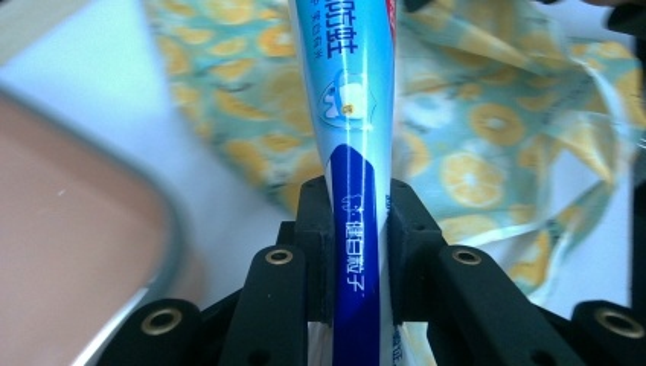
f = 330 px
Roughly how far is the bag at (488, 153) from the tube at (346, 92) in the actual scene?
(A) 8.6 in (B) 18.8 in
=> (A) 8.6 in
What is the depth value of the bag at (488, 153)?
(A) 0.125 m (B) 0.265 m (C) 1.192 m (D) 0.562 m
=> (B) 0.265 m
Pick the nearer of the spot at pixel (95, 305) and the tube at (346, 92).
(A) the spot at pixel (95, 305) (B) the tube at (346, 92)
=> (B) the tube at (346, 92)
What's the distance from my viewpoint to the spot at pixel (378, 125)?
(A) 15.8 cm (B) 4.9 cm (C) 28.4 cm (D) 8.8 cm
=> (D) 8.8 cm
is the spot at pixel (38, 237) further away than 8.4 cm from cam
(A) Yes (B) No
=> (A) Yes
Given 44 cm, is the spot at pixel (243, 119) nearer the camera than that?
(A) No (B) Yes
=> (B) Yes
